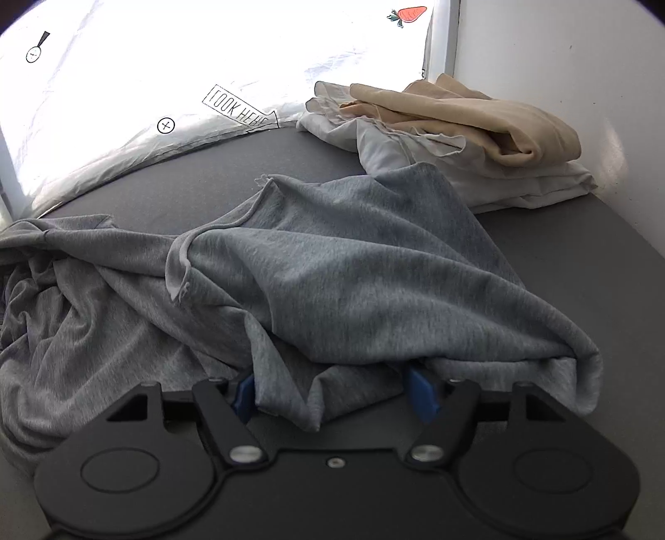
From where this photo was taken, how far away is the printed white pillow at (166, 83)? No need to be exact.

33 centimeters

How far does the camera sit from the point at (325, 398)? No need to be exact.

13 centimeters

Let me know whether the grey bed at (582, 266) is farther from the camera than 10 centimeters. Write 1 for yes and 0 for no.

1

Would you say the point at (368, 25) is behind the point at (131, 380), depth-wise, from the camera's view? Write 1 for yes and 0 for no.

1

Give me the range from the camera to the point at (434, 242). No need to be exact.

17 centimeters

